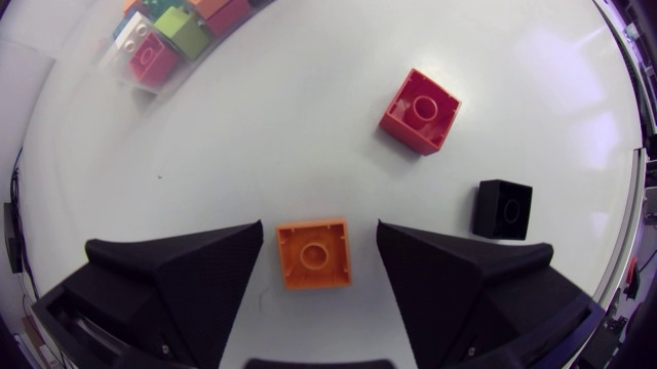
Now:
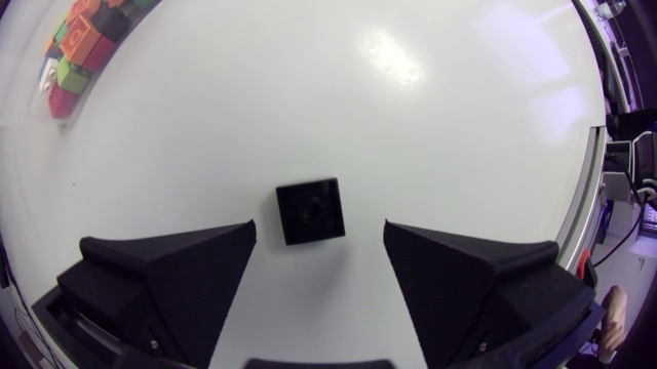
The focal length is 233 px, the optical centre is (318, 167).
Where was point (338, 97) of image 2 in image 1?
[513, 115]
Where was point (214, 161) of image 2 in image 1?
[421, 163]
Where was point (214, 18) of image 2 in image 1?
[393, 14]
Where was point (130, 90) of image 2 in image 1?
[288, 65]
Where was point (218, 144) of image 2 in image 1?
hidden
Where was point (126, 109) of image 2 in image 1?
[282, 86]
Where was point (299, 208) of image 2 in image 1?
[514, 209]
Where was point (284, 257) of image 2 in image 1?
hidden
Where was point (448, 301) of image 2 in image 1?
on the gripper
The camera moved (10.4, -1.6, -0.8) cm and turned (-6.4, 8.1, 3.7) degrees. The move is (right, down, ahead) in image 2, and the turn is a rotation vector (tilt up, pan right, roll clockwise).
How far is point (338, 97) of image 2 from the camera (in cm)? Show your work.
Same point in image 1: (513, 115)
Lens distortion: too large to triangulate
Depth by eye: about 13.9 cm
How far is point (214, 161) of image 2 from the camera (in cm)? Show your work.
Same point in image 1: (421, 163)
Lens distortion: too large to triangulate
Depth by eye: about 13.5 cm
